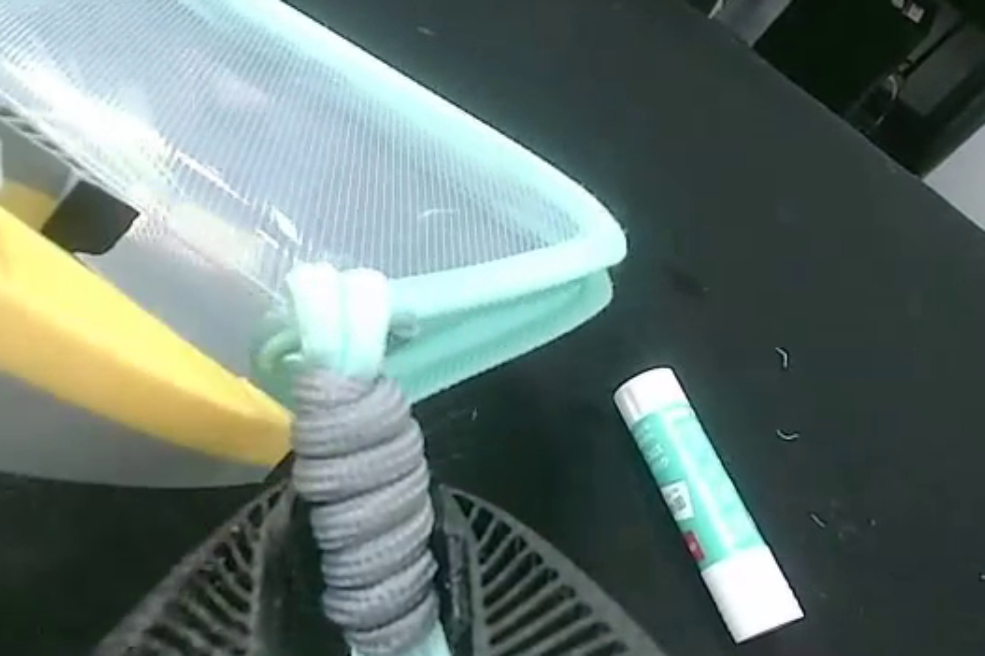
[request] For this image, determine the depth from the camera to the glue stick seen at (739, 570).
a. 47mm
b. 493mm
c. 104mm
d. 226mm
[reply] d
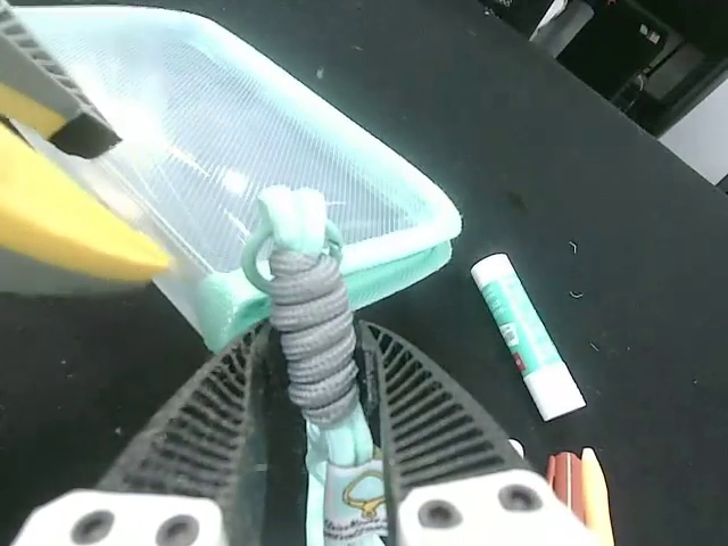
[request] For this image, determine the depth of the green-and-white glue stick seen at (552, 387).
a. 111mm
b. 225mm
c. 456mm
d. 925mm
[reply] b
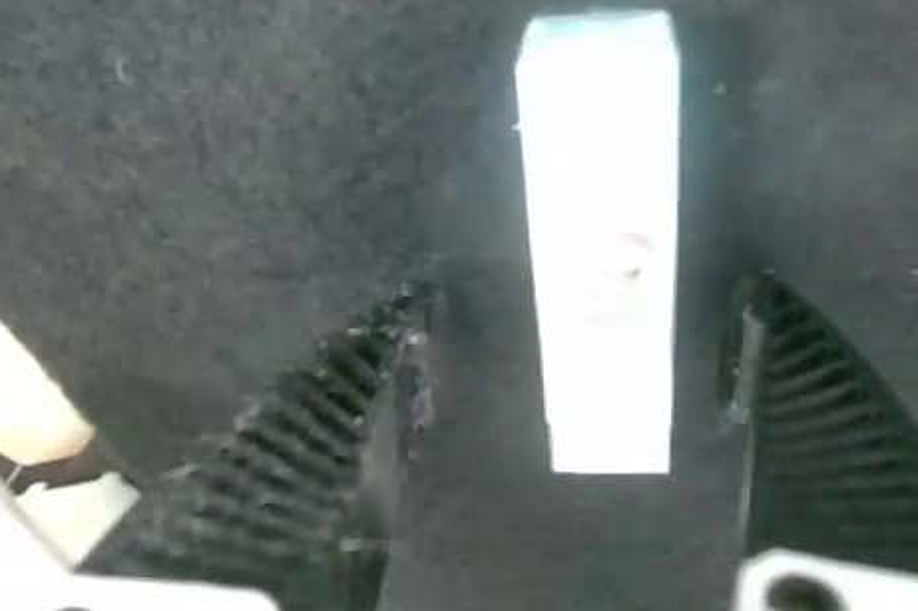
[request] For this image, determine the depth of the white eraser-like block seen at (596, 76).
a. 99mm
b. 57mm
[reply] a
